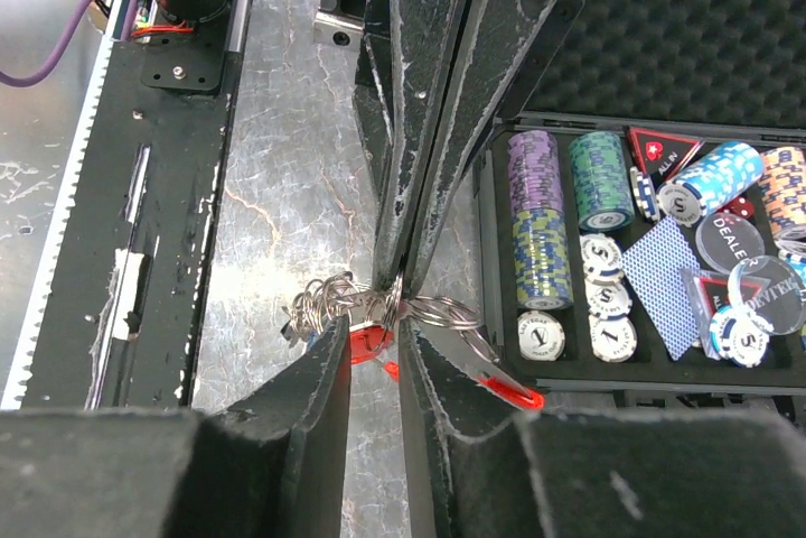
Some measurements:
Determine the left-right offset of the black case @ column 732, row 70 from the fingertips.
29.7 cm right

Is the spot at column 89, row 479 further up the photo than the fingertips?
No

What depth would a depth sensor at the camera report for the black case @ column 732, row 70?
Approx. 40.1 cm

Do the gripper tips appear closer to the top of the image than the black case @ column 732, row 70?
No

